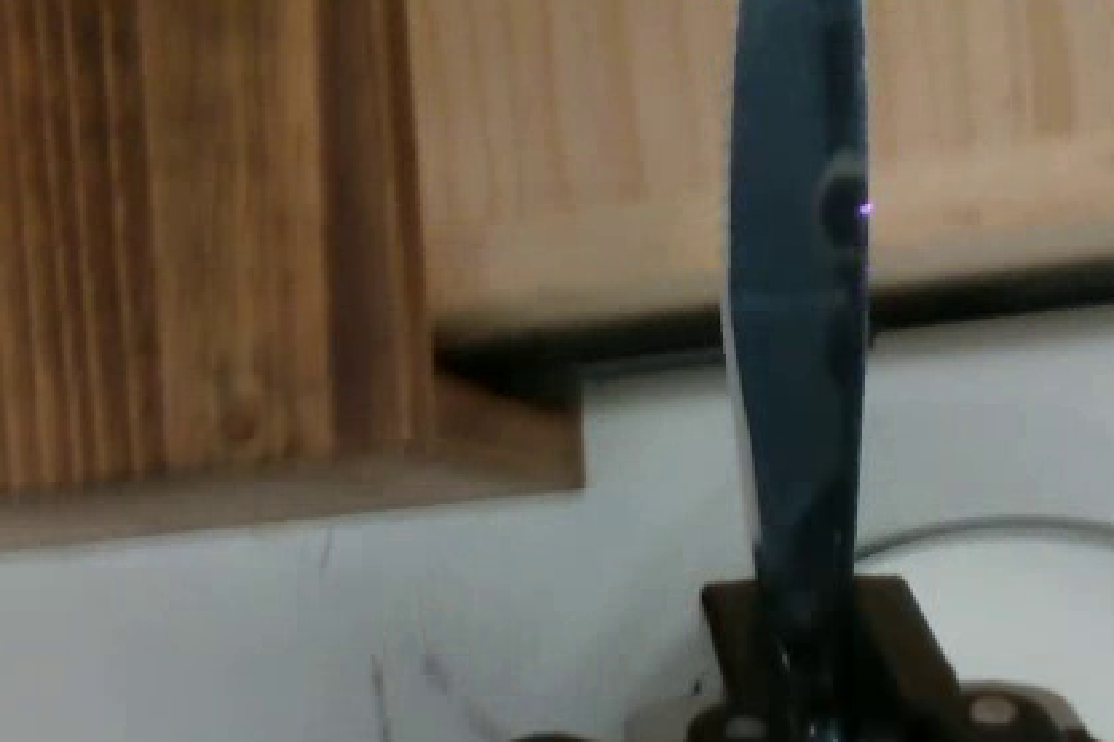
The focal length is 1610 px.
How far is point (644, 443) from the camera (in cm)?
42.7
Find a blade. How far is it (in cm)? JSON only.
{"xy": [802, 145], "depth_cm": 16.4}
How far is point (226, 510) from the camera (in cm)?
38.6
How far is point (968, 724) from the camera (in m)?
0.149
